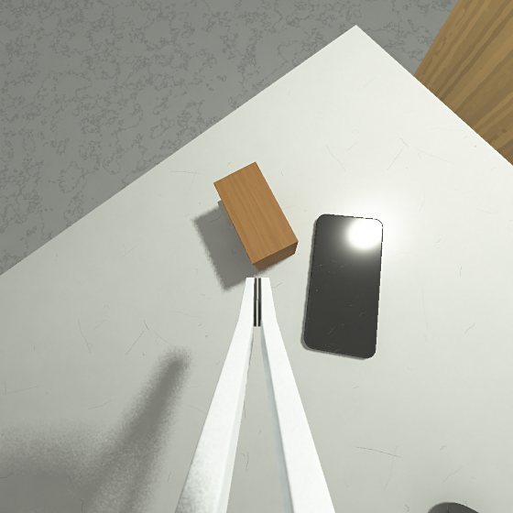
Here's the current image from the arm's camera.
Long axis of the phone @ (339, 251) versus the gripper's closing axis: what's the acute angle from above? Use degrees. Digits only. 82
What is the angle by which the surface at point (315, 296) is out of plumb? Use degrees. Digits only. 89
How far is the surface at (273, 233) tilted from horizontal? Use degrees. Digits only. 0
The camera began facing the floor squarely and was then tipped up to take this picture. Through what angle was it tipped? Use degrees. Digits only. 12
